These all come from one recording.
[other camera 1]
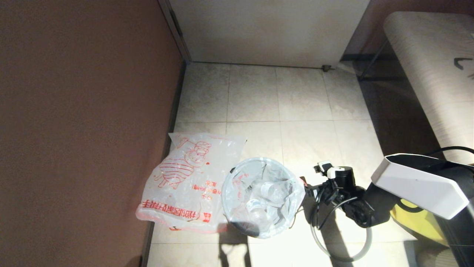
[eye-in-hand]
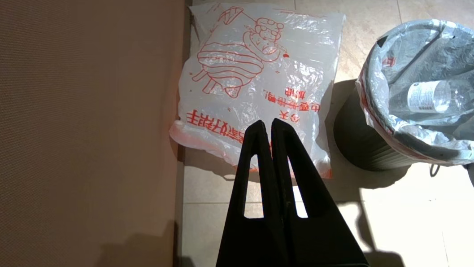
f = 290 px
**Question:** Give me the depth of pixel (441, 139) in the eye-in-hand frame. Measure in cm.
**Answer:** The z-distance from the camera to pixel (441, 139) in the eye-in-hand frame is 46.2 centimeters.

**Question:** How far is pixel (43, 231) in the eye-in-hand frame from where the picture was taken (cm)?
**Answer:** The distance between the lens and pixel (43, 231) in the eye-in-hand frame is 23.1 centimeters.

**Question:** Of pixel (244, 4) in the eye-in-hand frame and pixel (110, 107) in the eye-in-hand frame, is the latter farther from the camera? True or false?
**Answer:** false

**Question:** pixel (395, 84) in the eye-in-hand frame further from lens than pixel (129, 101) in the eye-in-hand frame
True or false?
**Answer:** true

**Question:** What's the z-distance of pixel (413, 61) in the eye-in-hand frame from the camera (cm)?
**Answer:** The camera sees pixel (413, 61) in the eye-in-hand frame at a depth of 58.8 centimeters.

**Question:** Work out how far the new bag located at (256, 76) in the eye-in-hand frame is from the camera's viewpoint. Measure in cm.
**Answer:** The new bag located at (256, 76) in the eye-in-hand frame is at a depth of 68.8 centimeters.

